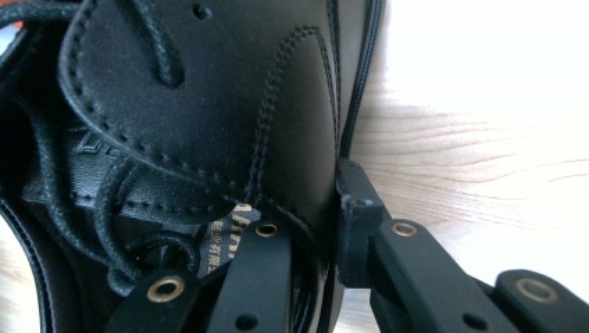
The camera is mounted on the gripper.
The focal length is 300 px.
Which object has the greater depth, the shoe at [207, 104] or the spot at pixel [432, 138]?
the spot at pixel [432, 138]

